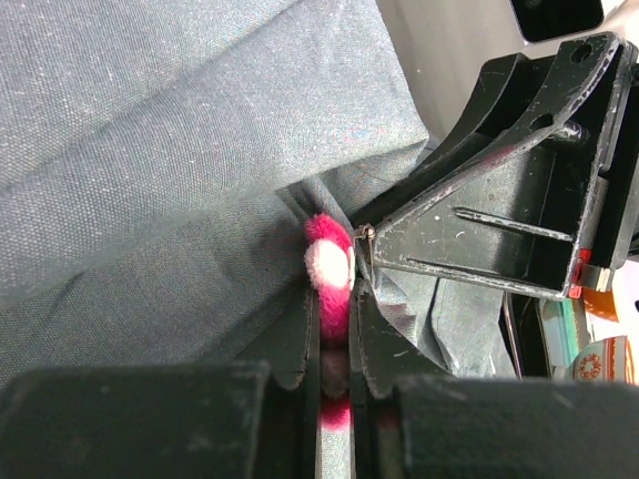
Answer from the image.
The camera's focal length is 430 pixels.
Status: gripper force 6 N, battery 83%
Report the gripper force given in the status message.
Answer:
6 N
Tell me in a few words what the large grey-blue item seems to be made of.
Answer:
Woven fabric
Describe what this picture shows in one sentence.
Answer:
Dark gripper jaws close around a fuzzy pink and white object against folded grey-blue cloth, with a scuffed black bracket-like part to the right and some other items at the edge.
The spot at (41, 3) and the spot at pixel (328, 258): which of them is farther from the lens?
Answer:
The spot at pixel (328, 258)
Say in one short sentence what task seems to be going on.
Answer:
A gripper seems to be handling a fuzzy pink and white item on a piece of grey fabric.
